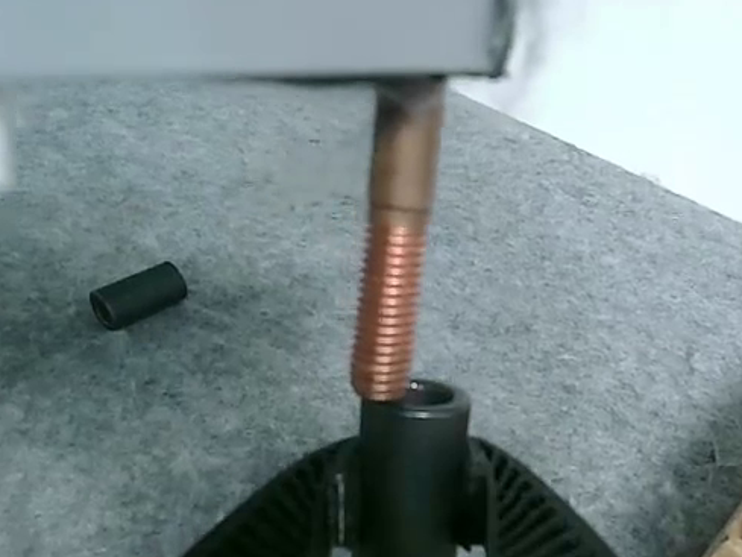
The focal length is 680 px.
Measured across, the loose black sleeve seen at (138, 296) comes to two centimetres.
